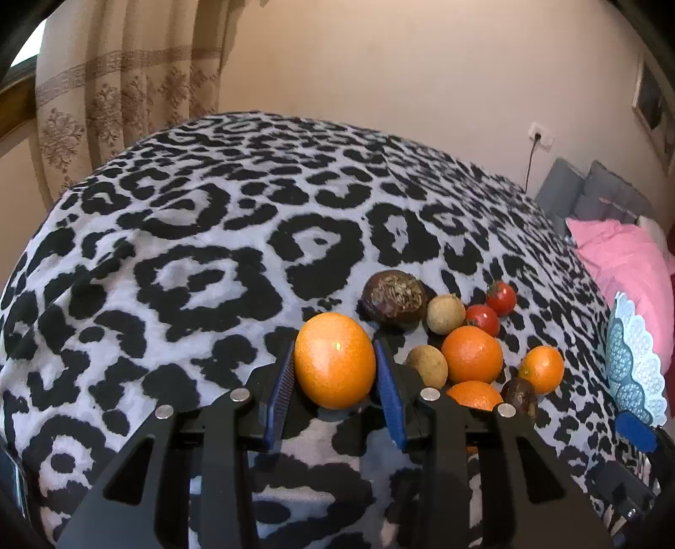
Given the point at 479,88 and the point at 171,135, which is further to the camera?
the point at 479,88

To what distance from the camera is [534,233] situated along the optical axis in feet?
1.00

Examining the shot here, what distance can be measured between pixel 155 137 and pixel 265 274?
290mm

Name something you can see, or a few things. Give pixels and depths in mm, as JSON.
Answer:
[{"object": "big orange", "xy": [334, 366], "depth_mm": 101}, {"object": "dark brown round fruit", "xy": [395, 298], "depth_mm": 146}, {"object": "leopard-print blanket", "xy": [203, 237], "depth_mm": 165}]

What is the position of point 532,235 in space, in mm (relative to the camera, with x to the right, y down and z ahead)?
(291, -64, 298)

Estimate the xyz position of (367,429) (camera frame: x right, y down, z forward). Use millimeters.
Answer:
(16, 74, 111)

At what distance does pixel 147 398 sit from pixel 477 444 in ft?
0.46

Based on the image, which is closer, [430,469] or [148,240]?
[430,469]

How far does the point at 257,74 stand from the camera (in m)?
0.81

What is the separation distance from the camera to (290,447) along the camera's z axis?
9.8 centimetres

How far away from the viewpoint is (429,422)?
2.63 inches

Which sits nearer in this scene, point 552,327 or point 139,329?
point 139,329

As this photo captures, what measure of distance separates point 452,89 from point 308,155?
0.99 m

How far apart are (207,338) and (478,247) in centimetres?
24.6

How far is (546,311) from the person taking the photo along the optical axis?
19.8cm

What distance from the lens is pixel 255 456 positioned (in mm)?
92

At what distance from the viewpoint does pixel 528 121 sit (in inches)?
31.98

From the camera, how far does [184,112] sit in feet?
2.00
